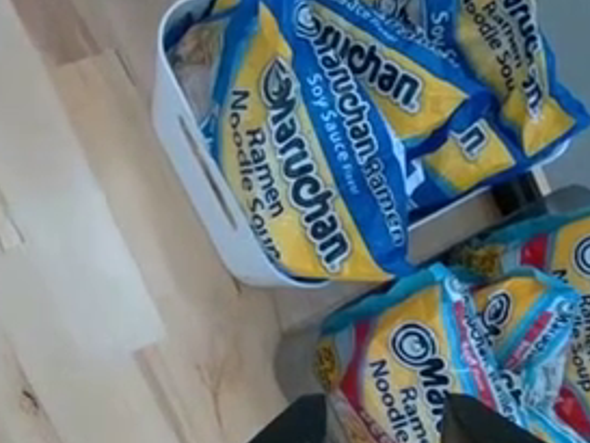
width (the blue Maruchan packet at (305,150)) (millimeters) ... 65
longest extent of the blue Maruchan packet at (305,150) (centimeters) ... 12.1
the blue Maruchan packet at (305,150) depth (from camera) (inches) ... 10.8
